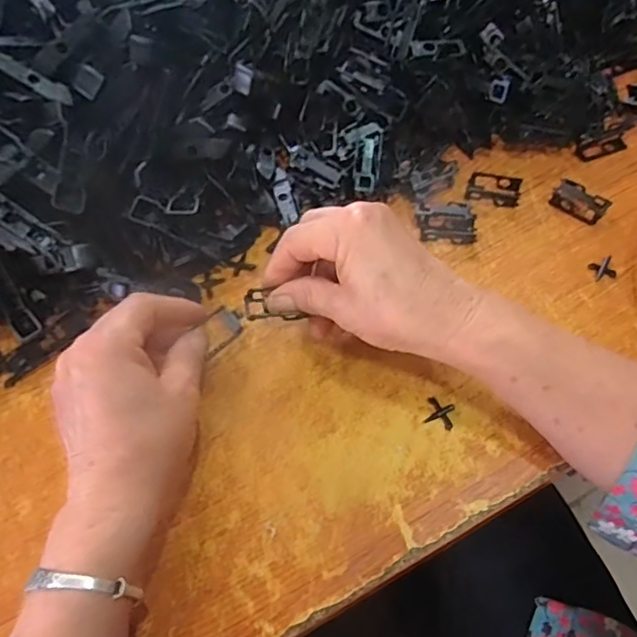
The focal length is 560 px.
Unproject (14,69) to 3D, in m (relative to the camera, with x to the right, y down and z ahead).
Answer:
(-0.205, -0.165, 0.436)

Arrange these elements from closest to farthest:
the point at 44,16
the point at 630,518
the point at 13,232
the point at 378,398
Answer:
1. the point at 630,518
2. the point at 378,398
3. the point at 13,232
4. the point at 44,16

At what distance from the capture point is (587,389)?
0.277 meters

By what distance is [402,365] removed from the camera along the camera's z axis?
1.194 feet

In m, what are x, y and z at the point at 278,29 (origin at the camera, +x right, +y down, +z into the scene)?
(-0.026, -0.212, 0.463)

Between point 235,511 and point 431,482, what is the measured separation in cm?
11.9

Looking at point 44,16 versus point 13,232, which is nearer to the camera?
point 13,232

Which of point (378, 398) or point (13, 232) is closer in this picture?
point (378, 398)

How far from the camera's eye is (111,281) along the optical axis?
0.397m

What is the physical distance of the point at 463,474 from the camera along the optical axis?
12.56 inches

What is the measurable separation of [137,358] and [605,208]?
331mm

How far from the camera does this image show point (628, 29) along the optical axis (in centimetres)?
48.5

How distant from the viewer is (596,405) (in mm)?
275

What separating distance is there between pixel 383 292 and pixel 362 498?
122 mm

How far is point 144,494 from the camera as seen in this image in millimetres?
275

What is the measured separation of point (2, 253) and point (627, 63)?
0.509 metres

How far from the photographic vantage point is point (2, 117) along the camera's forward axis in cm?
42.1

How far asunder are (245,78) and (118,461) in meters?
0.303

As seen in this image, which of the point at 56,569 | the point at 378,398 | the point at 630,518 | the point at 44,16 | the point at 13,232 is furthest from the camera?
the point at 44,16

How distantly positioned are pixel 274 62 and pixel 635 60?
0.984 feet

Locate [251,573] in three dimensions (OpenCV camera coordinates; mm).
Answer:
(-37, 148, 306)

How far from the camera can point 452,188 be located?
437mm

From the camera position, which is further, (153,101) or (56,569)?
(153,101)
